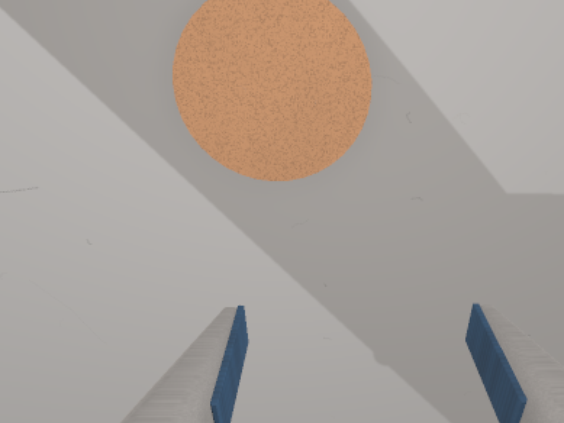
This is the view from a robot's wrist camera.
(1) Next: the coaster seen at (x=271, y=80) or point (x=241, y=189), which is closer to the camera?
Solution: The coaster seen at (x=271, y=80)
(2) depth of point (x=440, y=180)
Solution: 0.211 m
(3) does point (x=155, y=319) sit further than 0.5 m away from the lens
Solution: No
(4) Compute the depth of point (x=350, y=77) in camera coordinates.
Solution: 0.185 m
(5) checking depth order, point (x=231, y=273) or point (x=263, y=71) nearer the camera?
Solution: Point (x=263, y=71)
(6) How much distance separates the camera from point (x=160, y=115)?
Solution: 0.205 m
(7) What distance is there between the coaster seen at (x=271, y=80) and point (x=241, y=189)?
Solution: 0.064 m
